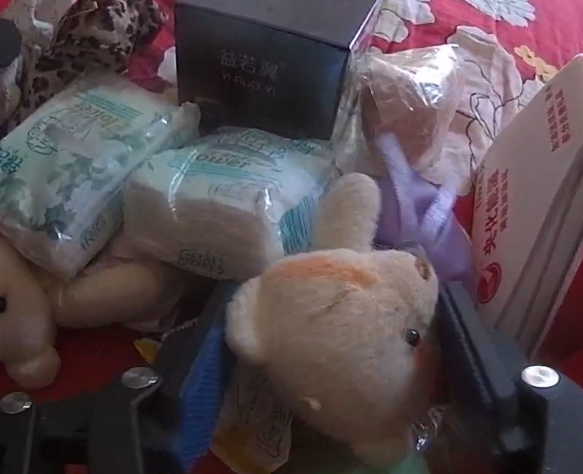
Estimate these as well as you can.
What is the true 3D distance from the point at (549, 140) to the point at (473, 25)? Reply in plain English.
The distance of the point at (549, 140) from the point at (473, 25) is about 0.179 m.

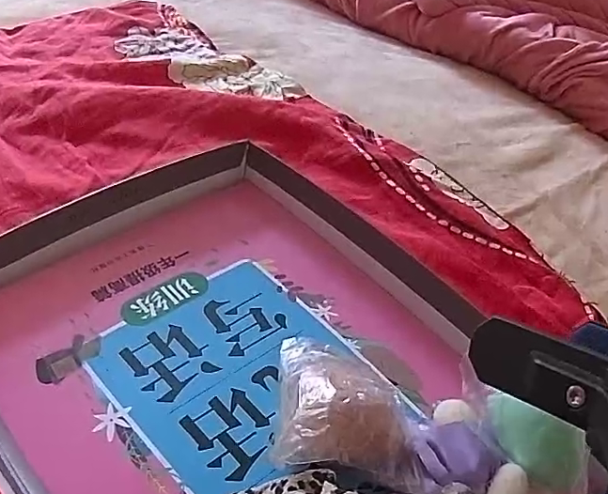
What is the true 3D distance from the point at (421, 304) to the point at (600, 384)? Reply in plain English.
The distance of the point at (421, 304) from the point at (600, 384) is about 0.196 m.

